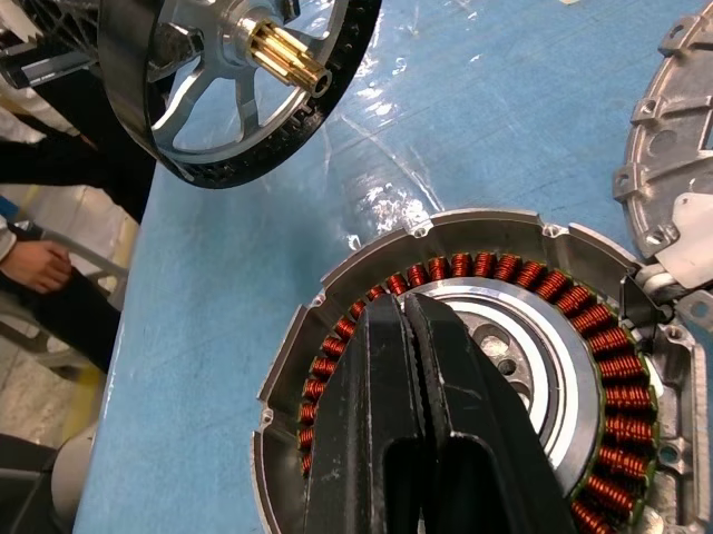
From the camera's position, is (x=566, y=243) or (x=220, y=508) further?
(x=220, y=508)

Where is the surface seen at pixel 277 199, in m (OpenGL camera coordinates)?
(-0.034, 0.031, -0.202)

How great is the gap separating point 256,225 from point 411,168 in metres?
0.07

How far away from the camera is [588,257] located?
0.338ft

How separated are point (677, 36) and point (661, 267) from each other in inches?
1.98

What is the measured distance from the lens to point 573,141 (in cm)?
15.0

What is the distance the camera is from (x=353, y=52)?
123mm

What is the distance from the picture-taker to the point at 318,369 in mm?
117

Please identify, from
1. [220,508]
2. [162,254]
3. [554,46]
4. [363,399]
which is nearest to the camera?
[363,399]

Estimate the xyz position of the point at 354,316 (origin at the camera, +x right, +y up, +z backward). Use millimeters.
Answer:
(1, -14, -125)

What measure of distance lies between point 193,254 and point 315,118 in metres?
0.11

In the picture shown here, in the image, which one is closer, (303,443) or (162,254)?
(303,443)

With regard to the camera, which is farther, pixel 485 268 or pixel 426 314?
pixel 485 268

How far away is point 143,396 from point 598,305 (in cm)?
15.9

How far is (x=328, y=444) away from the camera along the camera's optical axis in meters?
0.06

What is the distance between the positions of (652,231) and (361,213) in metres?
0.11

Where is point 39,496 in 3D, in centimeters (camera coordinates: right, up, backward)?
(-18.4, -13.5, -25.6)

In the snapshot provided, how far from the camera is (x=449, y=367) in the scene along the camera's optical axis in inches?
2.54

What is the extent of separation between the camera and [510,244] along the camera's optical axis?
117mm

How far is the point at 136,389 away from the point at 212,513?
67 mm

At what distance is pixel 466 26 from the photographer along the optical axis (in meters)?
0.22

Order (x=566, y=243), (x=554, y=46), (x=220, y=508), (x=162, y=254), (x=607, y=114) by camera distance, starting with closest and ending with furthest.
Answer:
1. (x=566, y=243)
2. (x=220, y=508)
3. (x=607, y=114)
4. (x=554, y=46)
5. (x=162, y=254)

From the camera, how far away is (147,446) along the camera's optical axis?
154 mm
